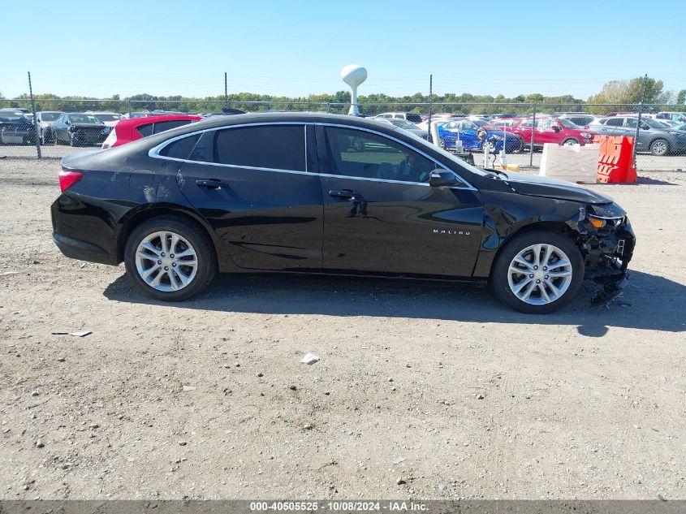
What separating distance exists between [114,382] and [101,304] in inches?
65.4

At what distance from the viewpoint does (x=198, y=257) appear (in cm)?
529

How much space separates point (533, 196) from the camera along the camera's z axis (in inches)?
205

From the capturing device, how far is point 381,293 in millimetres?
5723

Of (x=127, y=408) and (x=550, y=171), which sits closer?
(x=127, y=408)

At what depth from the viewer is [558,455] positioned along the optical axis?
315 centimetres

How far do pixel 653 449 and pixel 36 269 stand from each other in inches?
229

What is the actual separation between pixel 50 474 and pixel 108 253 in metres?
2.80

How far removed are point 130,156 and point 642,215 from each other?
836 centimetres

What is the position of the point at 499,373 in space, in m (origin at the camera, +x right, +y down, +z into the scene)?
(1.07, 0.80, 4.09)

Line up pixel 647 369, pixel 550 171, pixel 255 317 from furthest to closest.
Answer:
1. pixel 550 171
2. pixel 255 317
3. pixel 647 369

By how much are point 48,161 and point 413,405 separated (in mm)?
17604

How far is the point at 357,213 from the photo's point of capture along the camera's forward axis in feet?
16.9

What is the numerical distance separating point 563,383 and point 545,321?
1.24m

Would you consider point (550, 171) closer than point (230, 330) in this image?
No

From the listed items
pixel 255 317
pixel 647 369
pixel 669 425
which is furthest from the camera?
pixel 255 317

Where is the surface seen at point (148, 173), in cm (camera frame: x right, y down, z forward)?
(-170, -73, 529)

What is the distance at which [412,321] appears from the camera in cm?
502

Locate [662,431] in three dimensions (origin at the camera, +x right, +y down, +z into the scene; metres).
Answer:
(1.82, 0.99, 3.42)

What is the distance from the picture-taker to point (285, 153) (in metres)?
5.34

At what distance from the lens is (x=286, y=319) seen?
504 centimetres

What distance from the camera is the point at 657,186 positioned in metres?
14.2

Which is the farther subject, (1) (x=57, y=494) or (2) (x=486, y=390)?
(2) (x=486, y=390)
